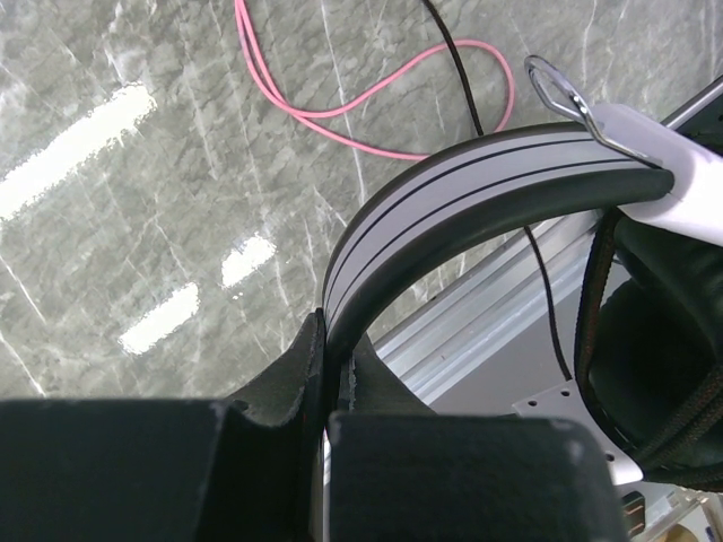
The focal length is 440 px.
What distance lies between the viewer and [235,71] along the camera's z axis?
1.002 feet

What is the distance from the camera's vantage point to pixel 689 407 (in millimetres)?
155

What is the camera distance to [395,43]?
33.0 cm

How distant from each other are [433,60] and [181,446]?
14.31 inches

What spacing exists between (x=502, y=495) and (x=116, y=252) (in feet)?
1.136

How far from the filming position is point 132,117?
297mm

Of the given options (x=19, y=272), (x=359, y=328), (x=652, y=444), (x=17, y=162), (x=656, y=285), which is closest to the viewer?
(x=359, y=328)

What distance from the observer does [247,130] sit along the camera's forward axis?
32.0 centimetres

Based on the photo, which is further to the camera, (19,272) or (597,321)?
(19,272)

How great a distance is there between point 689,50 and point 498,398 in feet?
1.249

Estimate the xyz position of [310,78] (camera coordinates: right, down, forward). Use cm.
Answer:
(-3.6, -14.2, 32.1)

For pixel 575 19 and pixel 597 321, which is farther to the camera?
pixel 575 19

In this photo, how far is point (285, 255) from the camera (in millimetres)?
358

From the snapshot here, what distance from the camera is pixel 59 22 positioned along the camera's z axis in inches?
10.62

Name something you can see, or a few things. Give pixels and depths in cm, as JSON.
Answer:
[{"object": "ear cup", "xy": [660, 361], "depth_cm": 16.9}]

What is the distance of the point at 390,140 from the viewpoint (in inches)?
13.87

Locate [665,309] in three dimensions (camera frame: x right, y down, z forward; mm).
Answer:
(105, 12, 150)

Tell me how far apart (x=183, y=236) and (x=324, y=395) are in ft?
0.903
